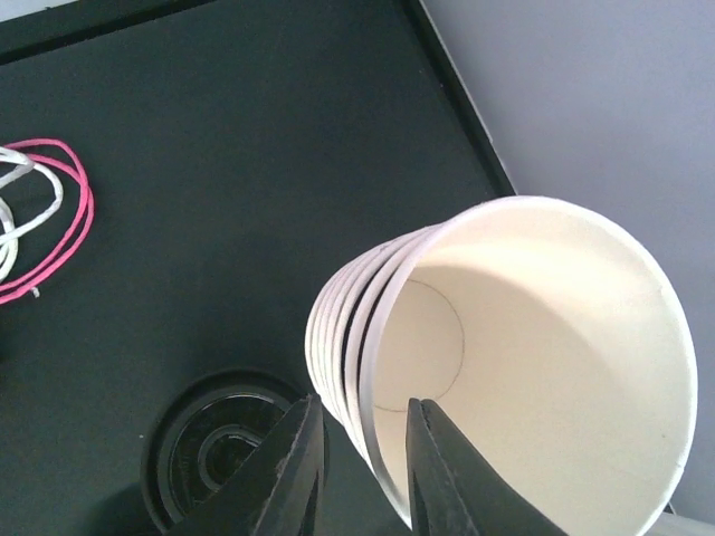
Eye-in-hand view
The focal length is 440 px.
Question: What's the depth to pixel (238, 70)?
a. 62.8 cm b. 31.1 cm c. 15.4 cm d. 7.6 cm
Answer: b. 31.1 cm

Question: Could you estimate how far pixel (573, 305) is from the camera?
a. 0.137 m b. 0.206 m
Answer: a. 0.137 m

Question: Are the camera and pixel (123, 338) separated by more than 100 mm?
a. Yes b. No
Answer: a. Yes

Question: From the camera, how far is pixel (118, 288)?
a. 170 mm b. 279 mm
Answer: b. 279 mm

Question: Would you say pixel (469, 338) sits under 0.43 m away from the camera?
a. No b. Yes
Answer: b. Yes

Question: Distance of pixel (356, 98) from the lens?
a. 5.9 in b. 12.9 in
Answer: b. 12.9 in

